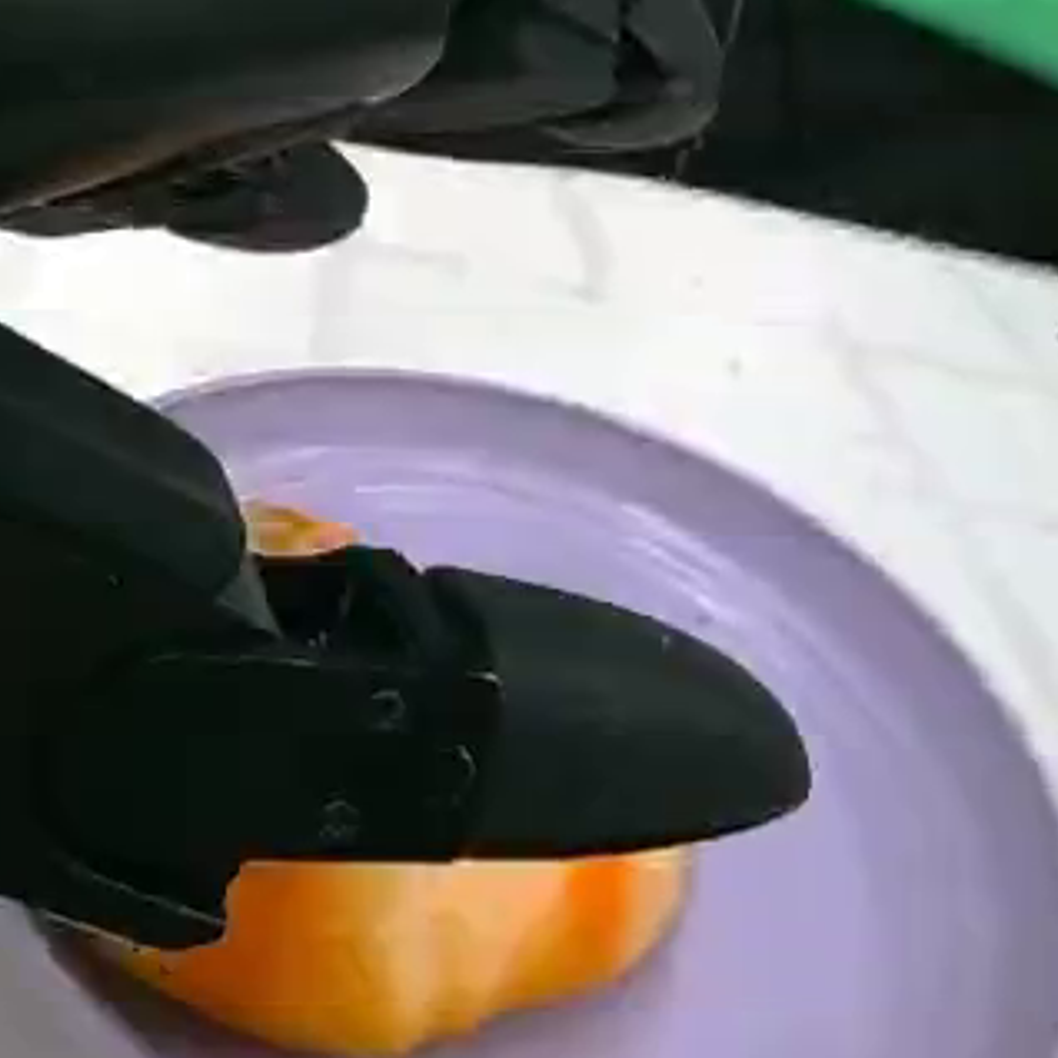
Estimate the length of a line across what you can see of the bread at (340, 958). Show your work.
True size ≈ 8.0 cm
Endpoints: (125, 964), (647, 951)
Size in pixels = √((647 - 125)² + (964 - 951)²) = 522 px
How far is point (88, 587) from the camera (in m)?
0.092
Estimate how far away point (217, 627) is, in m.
0.097
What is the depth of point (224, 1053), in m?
0.181
